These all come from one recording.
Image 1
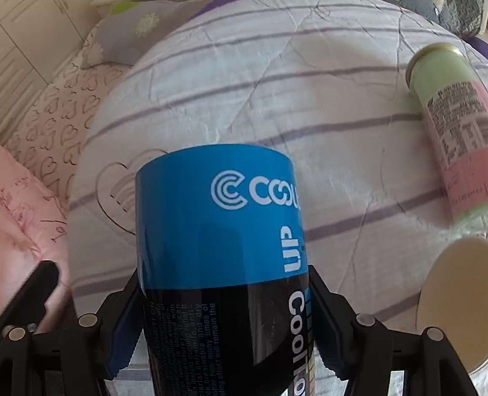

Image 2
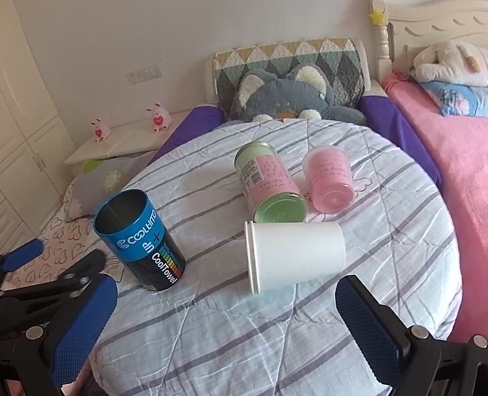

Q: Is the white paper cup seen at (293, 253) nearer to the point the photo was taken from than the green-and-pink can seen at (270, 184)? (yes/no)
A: Yes
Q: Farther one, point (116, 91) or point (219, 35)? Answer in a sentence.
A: The farther one is point (116, 91).
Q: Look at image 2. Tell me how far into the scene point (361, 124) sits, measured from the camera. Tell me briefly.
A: 82.3 centimeters, roughly.
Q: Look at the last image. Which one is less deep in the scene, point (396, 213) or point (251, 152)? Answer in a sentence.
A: Point (396, 213) is in front.
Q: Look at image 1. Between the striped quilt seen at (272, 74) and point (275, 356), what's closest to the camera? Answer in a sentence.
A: That's point (275, 356).
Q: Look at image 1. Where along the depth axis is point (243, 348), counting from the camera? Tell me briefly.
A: About 6.6 centimeters from the camera.
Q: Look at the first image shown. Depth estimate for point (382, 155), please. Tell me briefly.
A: Around 16.5 centimeters.
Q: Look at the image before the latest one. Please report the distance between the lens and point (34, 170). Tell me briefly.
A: Roughly 74.0 centimeters.
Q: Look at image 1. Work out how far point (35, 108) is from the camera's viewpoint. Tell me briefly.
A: About 89.7 centimeters.
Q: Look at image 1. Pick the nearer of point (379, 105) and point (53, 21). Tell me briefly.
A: Looks like point (379, 105).
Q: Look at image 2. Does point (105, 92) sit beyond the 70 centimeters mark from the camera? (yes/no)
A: Yes
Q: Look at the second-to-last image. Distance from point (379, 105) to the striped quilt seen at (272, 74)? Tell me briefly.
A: Roughly 9.1 centimeters.
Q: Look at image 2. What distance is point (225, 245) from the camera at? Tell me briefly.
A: Somewhere near 32.2 centimeters.
